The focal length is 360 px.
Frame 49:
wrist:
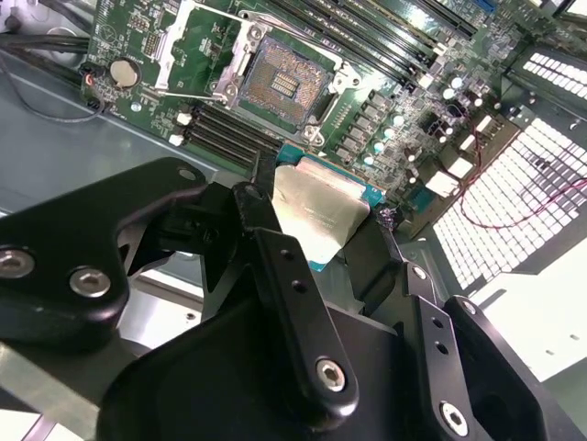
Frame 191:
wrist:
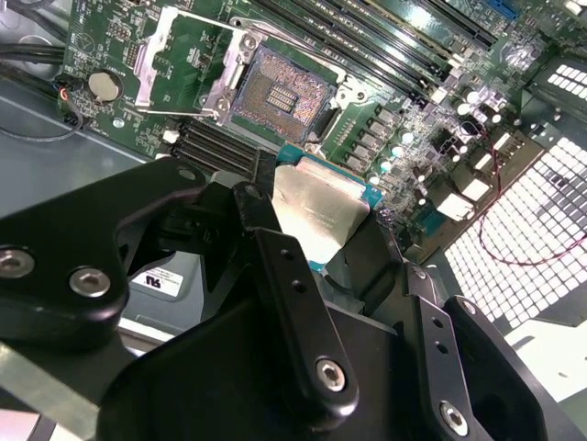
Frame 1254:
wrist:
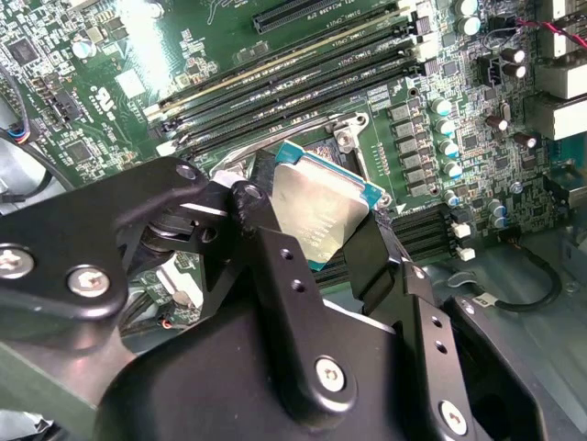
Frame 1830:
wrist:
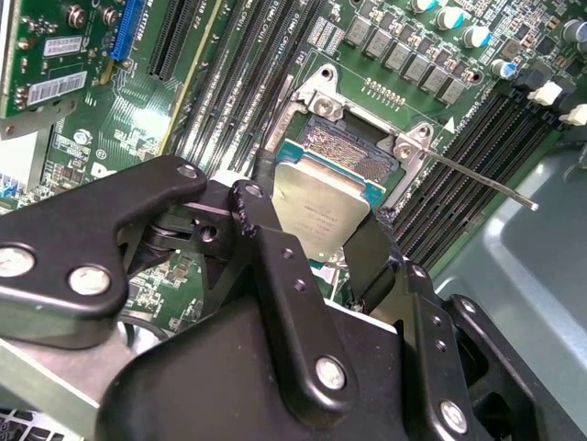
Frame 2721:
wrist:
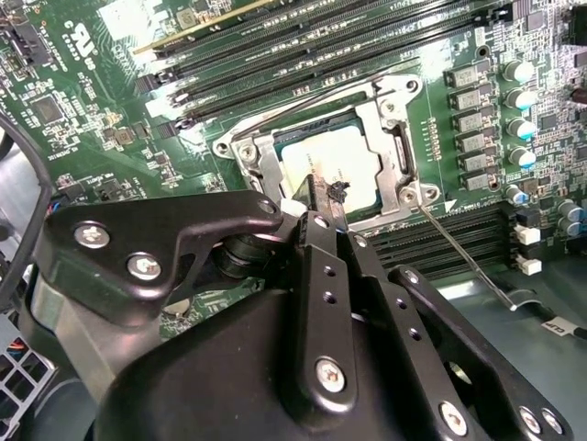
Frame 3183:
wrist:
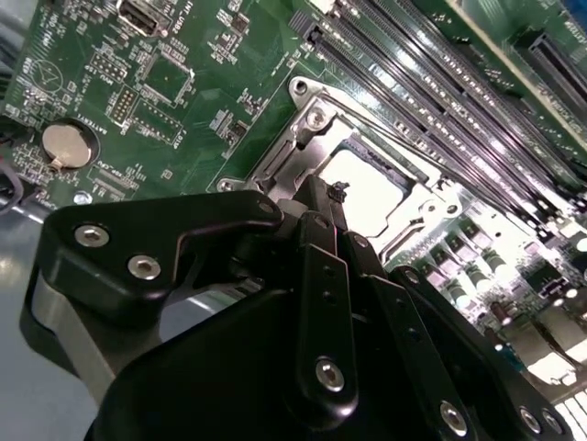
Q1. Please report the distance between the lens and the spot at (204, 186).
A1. 6.7in.

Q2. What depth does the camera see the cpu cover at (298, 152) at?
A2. 6.1in.

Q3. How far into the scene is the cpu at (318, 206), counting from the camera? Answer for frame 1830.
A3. 6.1in.

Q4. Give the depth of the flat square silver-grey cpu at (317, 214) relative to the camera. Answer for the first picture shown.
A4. 5.9in.

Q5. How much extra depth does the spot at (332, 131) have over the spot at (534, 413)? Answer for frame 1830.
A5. 3.6in.

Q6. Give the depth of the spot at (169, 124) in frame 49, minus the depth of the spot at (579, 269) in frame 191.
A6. 4.6in.

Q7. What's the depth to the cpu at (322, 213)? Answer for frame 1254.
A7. 5.8in.

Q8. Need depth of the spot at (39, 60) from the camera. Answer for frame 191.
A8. 9.9in.

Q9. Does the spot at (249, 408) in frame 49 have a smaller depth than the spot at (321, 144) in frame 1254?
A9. Yes.

